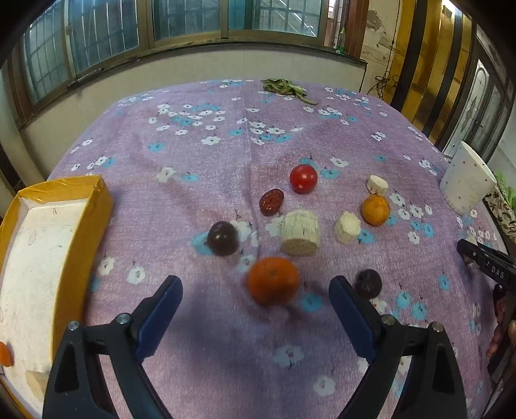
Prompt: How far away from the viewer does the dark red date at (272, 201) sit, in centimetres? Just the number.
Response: 17.8

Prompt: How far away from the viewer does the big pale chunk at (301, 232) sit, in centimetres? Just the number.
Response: 14.2

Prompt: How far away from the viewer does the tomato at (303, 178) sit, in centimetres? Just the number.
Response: 18.7

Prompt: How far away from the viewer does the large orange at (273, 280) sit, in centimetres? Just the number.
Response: 12.4

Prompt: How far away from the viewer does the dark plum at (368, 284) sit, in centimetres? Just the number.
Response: 13.2

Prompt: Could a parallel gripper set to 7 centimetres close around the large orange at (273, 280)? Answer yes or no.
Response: yes

